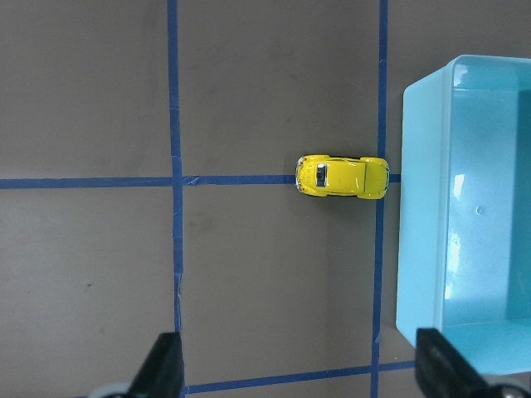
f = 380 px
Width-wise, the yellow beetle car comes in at 4 centimeters.
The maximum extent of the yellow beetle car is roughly 10 centimeters.
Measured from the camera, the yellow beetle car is 41 centimeters away.
